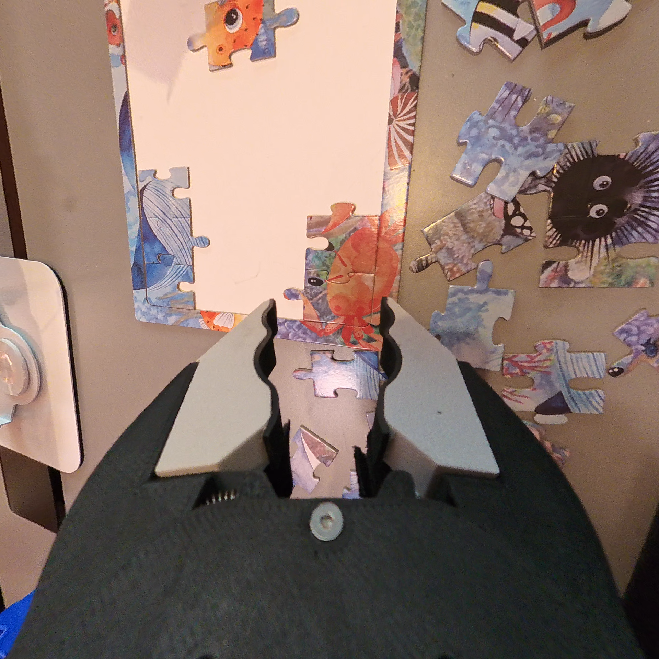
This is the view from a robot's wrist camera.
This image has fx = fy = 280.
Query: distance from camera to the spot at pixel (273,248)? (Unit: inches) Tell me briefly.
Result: The spot at pixel (273,248) sits 7.5 inches from the camera.
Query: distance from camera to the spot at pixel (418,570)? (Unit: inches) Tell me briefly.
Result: The spot at pixel (418,570) sits 1.7 inches from the camera.
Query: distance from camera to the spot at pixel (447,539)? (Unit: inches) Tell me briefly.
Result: The spot at pixel (447,539) sits 1.8 inches from the camera.
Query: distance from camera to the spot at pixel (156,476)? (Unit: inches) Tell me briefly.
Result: The spot at pixel (156,476) sits 2.4 inches from the camera.
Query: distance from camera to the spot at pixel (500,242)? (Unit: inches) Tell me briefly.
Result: The spot at pixel (500,242) sits 5.9 inches from the camera.
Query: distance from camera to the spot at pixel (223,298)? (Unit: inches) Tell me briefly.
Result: The spot at pixel (223,298) sits 8.3 inches from the camera.
